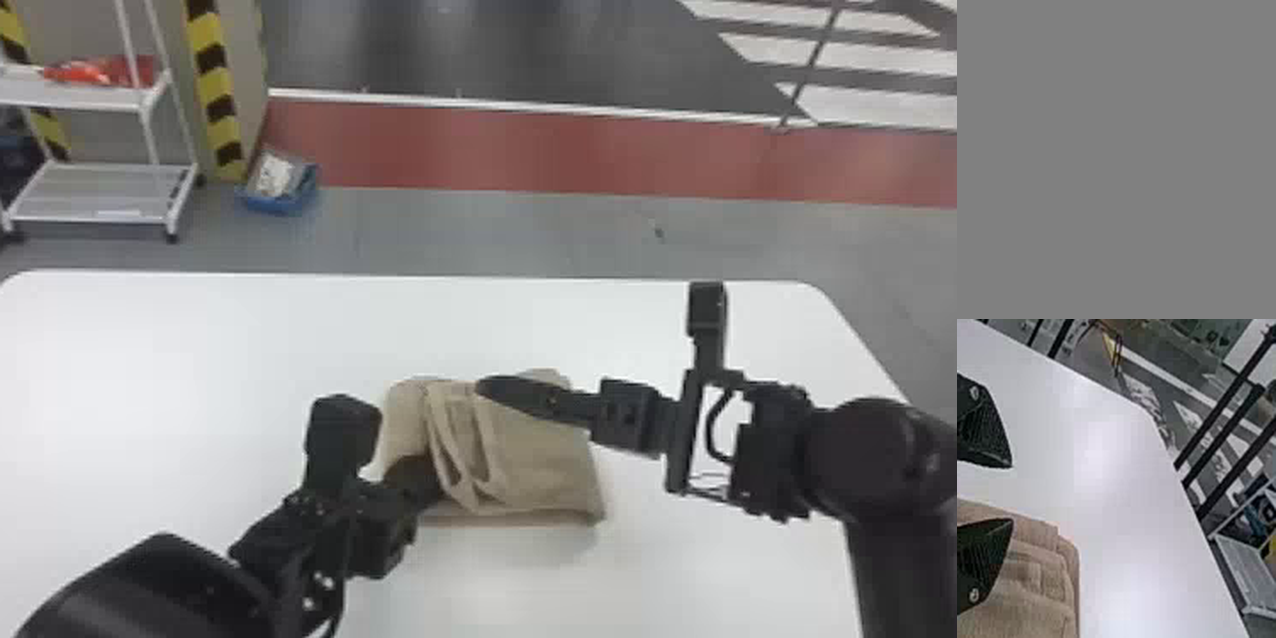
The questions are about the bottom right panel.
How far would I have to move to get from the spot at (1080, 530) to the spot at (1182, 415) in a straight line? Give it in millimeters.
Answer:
Around 4251 mm
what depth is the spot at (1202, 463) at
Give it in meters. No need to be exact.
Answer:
Around 2.41 m
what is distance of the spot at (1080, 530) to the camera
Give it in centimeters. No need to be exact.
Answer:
Around 40 cm
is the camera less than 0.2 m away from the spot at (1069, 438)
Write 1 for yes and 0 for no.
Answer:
0
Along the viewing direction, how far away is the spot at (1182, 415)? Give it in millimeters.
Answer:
Around 4497 mm
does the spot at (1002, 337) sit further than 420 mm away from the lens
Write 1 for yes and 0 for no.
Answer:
1
